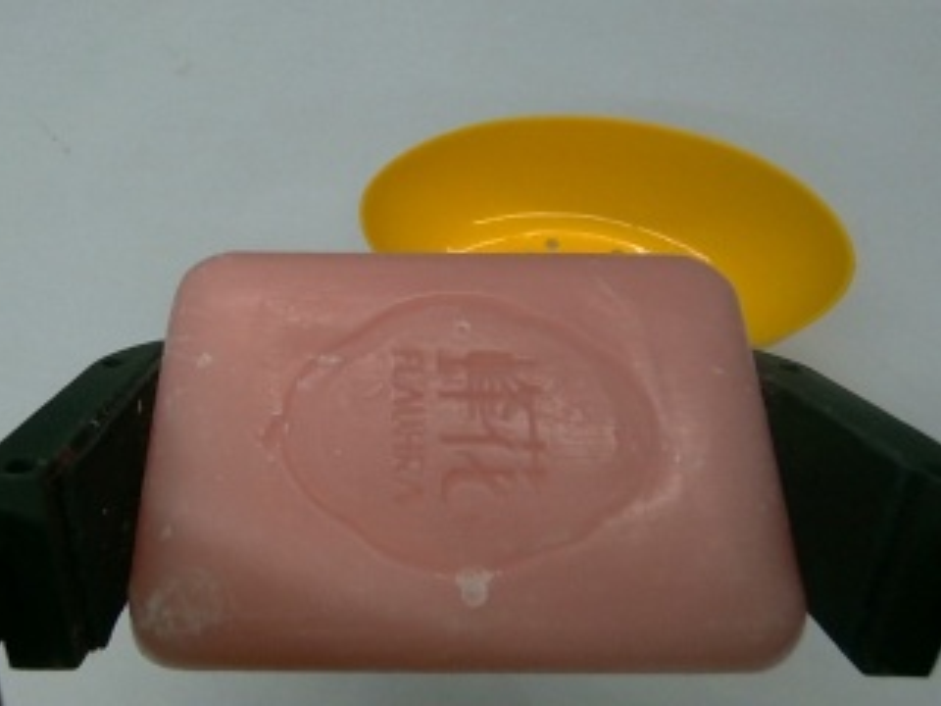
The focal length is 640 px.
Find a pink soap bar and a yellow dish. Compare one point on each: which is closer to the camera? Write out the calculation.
Pink soap bar: at (466, 472), depth ~ 7.2 cm
Yellow dish: at (707, 207), depth ~ 18.0 cm
Comparison: 7.2 < 18.0
Answer: pink soap bar
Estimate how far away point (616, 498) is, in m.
0.072
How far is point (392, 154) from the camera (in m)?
0.269
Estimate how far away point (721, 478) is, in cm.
7.3
